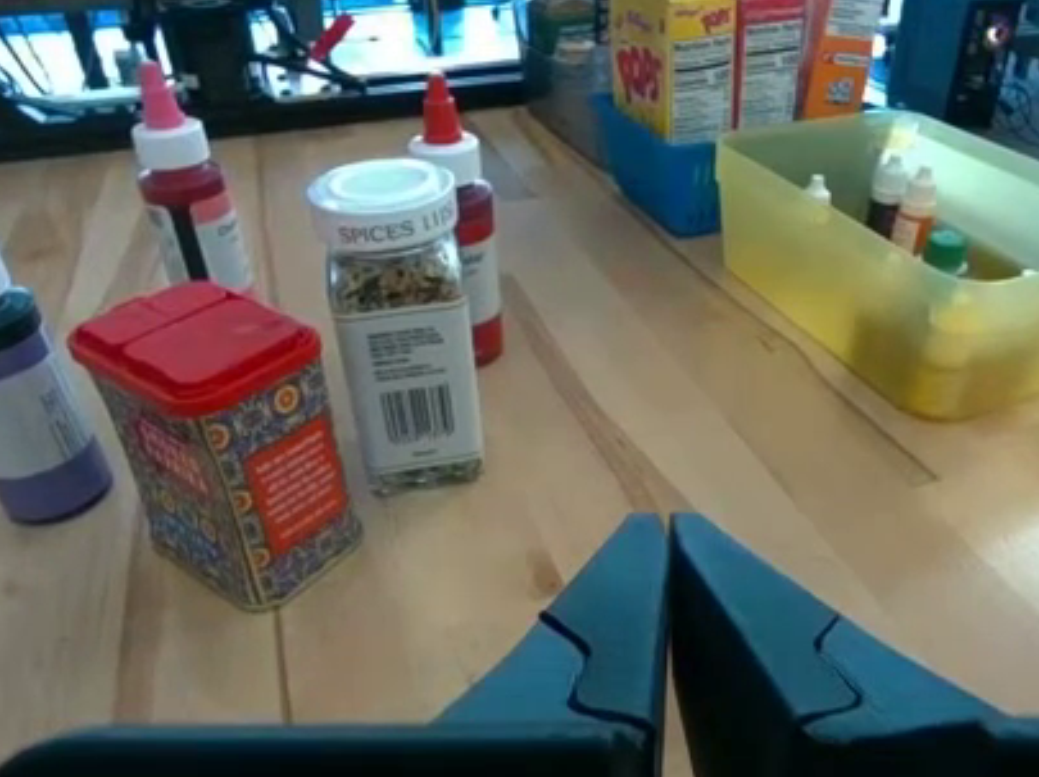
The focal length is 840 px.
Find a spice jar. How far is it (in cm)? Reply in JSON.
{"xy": [383, 201], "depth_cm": 24.3}
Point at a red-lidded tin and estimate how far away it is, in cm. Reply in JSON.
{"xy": [201, 360], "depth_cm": 22.2}
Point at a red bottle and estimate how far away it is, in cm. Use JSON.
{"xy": [439, 142], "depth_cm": 31.9}
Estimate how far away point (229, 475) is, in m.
0.227
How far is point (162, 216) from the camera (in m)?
0.349
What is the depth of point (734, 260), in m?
0.435
